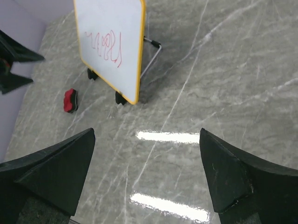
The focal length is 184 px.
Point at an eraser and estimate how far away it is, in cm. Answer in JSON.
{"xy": [70, 99], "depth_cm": 53.3}
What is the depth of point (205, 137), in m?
0.132
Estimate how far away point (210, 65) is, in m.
0.368
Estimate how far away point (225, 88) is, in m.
0.340
